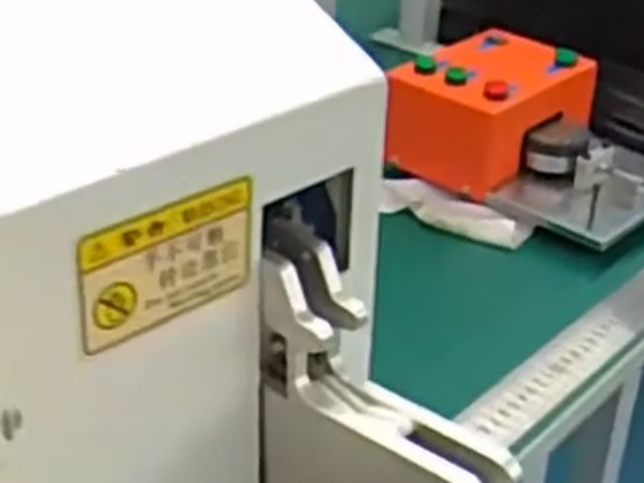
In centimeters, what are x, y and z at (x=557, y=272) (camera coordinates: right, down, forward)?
(18.2, 2.4, 84.3)

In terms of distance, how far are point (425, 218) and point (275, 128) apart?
44.2cm

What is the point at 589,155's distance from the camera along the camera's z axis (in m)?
0.865

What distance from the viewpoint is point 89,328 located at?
1.317 feet

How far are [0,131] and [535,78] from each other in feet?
1.970

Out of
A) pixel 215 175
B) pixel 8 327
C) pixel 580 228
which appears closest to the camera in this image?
pixel 8 327

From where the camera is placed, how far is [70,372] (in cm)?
40.4

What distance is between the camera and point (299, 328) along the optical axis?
18.07 inches

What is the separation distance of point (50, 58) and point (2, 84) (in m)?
0.024

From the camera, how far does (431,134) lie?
0.866 m

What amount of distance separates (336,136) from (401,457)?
135 millimetres

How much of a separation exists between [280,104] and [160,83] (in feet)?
0.149

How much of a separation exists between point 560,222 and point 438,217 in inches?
3.71

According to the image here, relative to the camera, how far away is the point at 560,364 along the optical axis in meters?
0.701

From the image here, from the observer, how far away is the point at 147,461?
0.463 meters

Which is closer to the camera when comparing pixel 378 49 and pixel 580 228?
pixel 580 228

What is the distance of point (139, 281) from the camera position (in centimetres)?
41.1

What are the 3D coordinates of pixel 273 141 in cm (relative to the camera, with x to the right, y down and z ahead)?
(-1.9, -3.9, 43.2)

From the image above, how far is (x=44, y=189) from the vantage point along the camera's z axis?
14.47 inches

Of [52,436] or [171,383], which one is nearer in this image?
[52,436]

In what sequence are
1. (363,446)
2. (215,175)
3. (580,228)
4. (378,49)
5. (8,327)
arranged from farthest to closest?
(378,49), (580,228), (363,446), (215,175), (8,327)

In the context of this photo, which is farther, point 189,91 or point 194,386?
point 194,386

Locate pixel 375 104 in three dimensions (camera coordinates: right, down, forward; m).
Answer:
(0.023, -0.059, 0.473)
